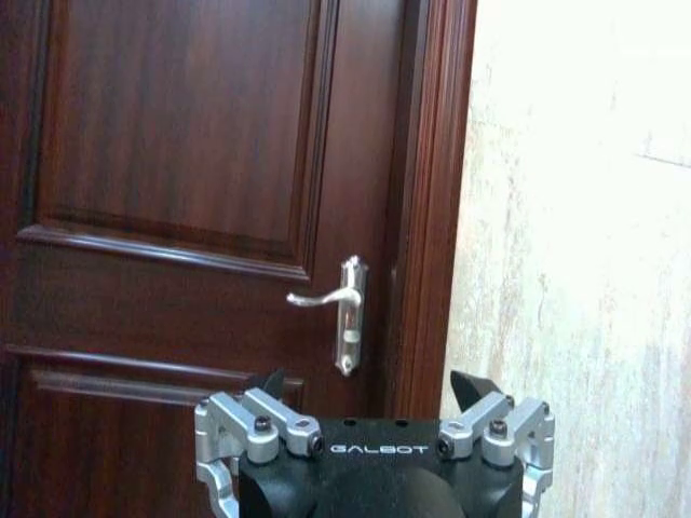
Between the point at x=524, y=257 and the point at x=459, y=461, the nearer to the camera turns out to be the point at x=459, y=461.
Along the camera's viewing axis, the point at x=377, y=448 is five inches out.
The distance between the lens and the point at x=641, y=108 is twenty-one inches.
